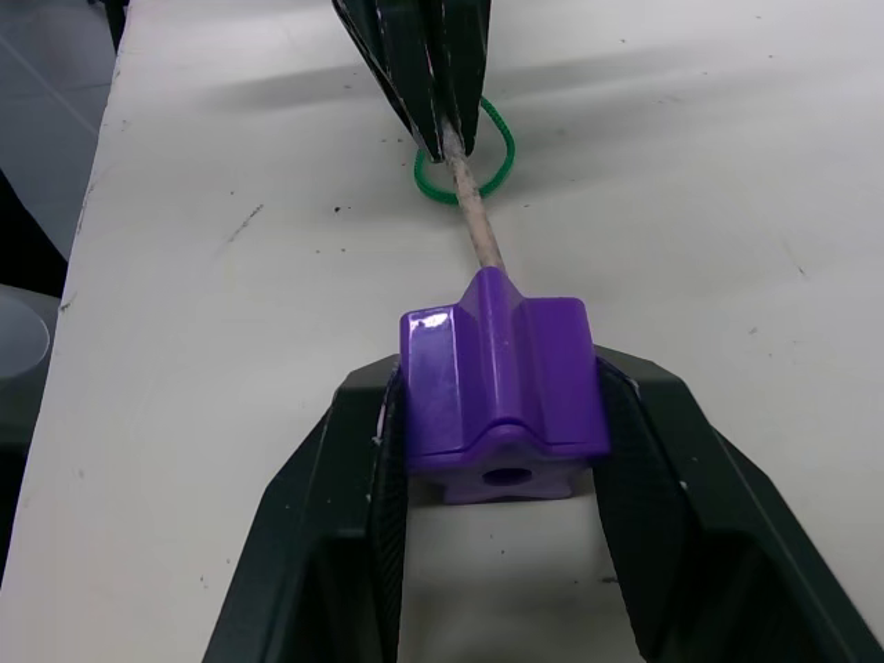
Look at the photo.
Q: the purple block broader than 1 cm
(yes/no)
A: Yes.
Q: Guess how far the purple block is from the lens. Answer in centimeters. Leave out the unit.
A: 7.3
